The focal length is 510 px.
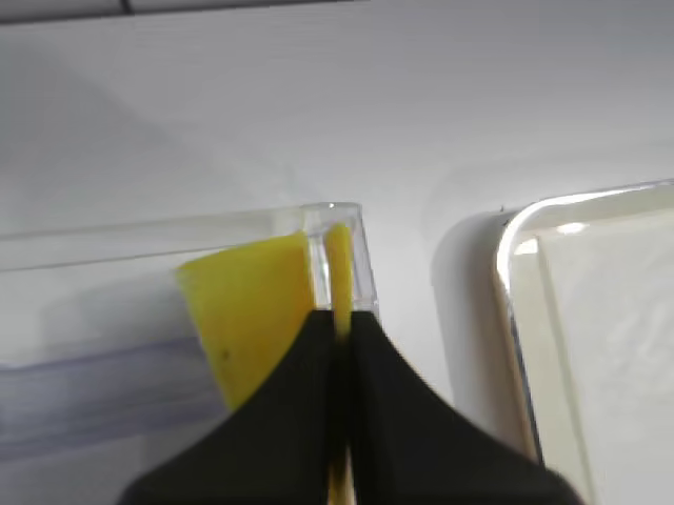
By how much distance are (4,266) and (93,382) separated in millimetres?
58

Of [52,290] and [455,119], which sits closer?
[52,290]

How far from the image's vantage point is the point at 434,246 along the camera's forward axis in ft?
0.771

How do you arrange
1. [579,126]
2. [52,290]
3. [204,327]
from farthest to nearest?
[579,126] > [52,290] > [204,327]

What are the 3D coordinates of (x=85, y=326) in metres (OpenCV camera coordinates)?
(-0.102, 0.040, 0.210)

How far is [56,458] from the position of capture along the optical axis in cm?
20.2

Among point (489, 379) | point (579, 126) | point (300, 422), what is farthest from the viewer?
point (579, 126)

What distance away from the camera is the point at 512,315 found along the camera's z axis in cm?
21.5

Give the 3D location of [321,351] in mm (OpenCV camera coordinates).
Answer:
(-3, 23, 96)

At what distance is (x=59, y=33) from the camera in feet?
0.728

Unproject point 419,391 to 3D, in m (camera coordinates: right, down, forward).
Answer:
(0.013, 0.026, 0.082)

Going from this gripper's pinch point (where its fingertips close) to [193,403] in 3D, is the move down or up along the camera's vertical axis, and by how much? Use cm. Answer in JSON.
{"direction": "down", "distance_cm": 4.4}

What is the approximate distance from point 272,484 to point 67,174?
0.198 meters

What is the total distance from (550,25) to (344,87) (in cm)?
10.9

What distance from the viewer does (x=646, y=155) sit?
256 mm

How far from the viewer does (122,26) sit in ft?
0.742

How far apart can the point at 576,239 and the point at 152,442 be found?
206 millimetres

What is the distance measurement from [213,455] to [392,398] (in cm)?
2.8

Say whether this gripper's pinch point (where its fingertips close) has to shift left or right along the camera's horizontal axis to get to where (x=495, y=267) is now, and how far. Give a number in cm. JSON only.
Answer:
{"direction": "right", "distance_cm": 6.7}

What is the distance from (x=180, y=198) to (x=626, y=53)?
8.98 inches

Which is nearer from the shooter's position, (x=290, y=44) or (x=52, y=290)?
(x=52, y=290)

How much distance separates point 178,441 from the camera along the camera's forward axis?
0.209 meters

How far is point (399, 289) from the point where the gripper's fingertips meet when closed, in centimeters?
11.2

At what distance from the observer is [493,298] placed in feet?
0.774

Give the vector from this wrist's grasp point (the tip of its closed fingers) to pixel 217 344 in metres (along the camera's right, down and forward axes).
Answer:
(-0.033, 0.003, 0.017)

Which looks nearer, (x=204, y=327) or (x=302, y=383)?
(x=302, y=383)

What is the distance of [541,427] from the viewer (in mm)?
230
